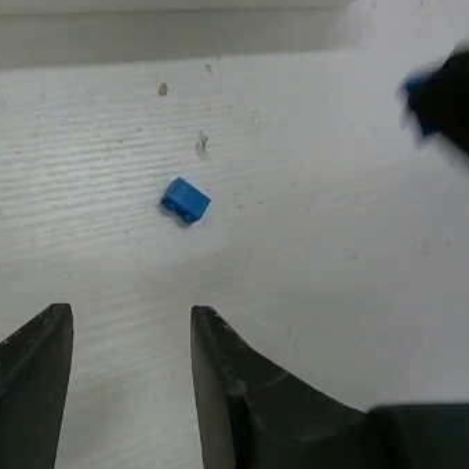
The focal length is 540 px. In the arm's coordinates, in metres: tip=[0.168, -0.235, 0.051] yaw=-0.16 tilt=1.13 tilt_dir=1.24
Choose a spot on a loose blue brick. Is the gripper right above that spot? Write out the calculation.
Loose blue brick: at (185, 200)
Going straight down, the gripper lands at: (97, 327)
Error right in the image: about 0.031 m
Error up in the image: about 0.048 m
Image right, in the arm's axes = (cos(yaw), sin(yaw)) = (cos(-0.16), sin(-0.16)) = (0.987, -0.159)
Image up, in the arm's axes = (-sin(yaw), cos(yaw)) = (0.159, 0.987)
Move = error right * image right + error up * image up = 0.031 * (0.987, -0.159) + 0.048 * (0.159, 0.987) = (0.038, 0.042) m
New position = tip + move = (0.168, -0.235) + (0.038, 0.042) = (0.206, -0.193) m
Distance to move = sqrt(0.038^2 + 0.042^2) = 0.057 m
Lined up (within 0.02 m)? 0.057 >= 0.02, so no
